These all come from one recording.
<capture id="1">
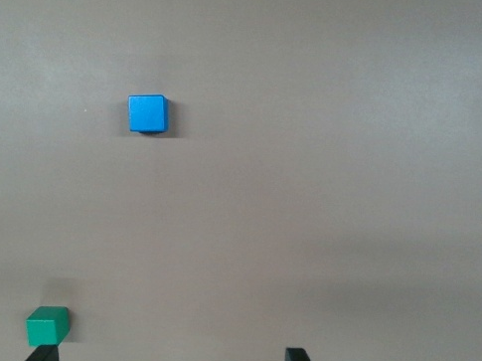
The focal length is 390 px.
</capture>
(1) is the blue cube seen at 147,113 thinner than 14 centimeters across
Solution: Yes.
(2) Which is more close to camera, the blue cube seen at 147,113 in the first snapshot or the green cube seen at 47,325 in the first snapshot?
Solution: blue cube
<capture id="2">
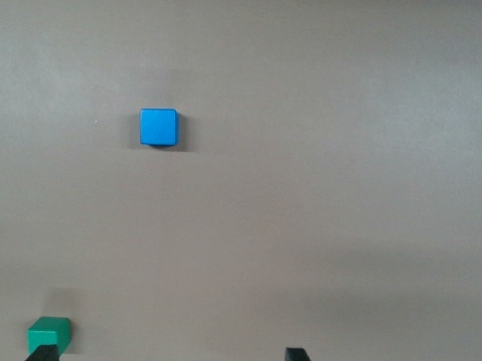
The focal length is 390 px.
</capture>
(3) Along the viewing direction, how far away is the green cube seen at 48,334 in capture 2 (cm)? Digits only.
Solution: 60.5
